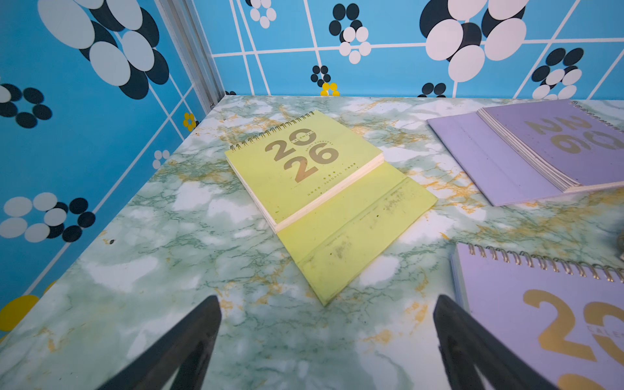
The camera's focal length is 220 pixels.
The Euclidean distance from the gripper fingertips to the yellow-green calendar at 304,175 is 17.2 cm.
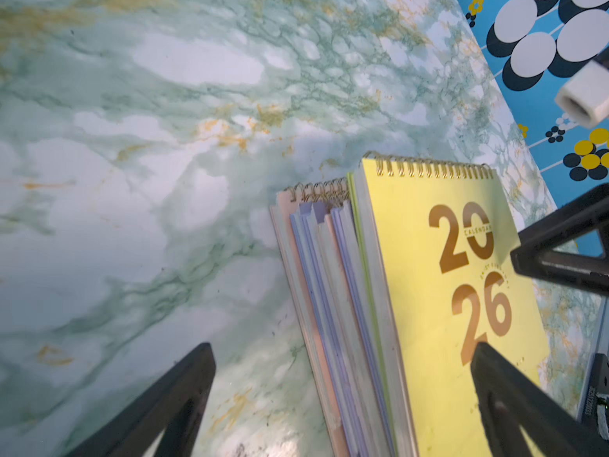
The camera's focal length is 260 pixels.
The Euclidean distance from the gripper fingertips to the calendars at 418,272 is 6.0 cm.
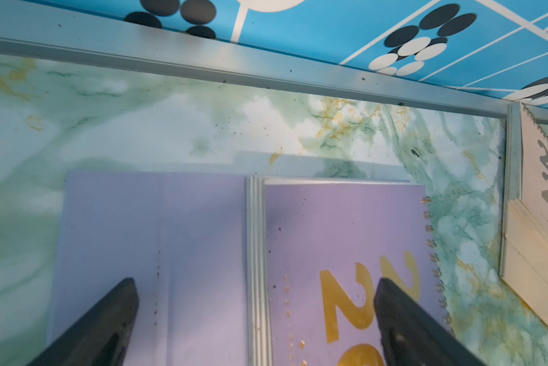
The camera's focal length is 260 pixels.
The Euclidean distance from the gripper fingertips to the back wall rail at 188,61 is 12.2 cm.
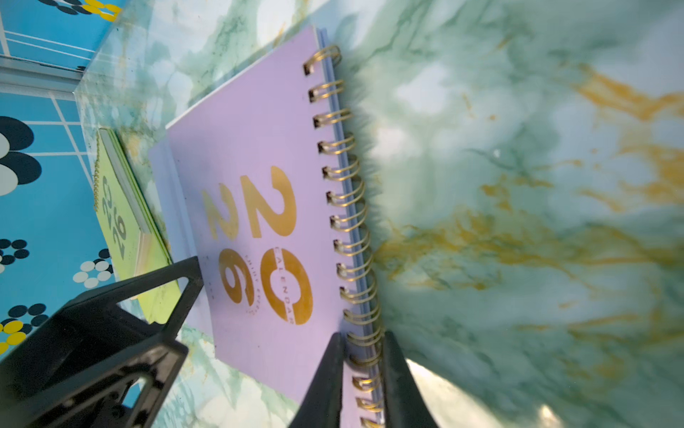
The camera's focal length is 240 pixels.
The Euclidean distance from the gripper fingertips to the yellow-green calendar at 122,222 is 32.5 cm.
